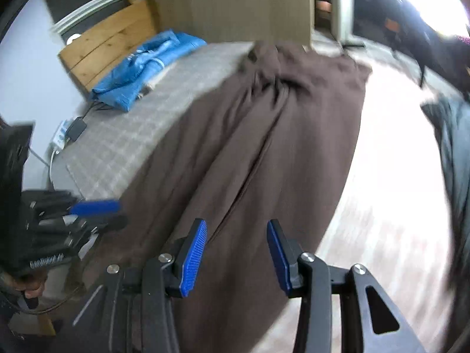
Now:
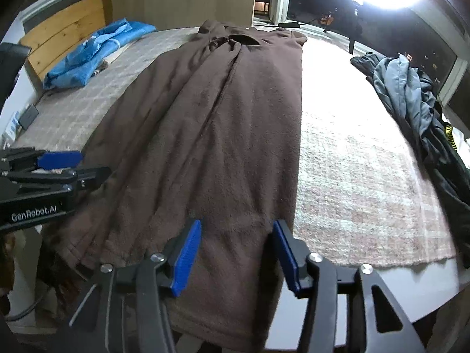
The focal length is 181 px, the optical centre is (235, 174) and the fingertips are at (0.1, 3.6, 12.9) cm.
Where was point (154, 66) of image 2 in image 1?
[190, 113]
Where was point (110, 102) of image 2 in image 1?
[145, 150]
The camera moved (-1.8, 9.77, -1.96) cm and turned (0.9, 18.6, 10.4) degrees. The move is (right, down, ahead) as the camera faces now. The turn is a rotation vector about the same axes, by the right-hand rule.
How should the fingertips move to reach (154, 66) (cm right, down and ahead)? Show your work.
Same point in image 1: (190, 113)
Lens distortion: too large to triangulate
Depth ≈ 22.4 cm
Right of the camera ≈ -12.5 cm
Down from the camera ≈ -16.6 cm
From the fingertips = (right, down, depth) - fingertips = (-12.5, -16.6, 22.4) - (0.1, 3.6, 12.9) = (-12.6, -20.2, 9.5) cm
Between the fingers? no
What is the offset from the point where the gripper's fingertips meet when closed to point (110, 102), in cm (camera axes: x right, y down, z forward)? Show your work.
Same point in image 1: (145, 150)
Lens distortion: too large to triangulate
Depth ≈ 20.9 cm
Right of the camera ≈ -19.0 cm
Down from the camera ≈ -10.9 cm
From the fingertips = (right, down, depth) - fingertips = (-19.0, -10.9, 20.9) - (0.1, 3.6, 12.9) = (-19.1, -14.5, 8.0) cm
Between the fingers? no
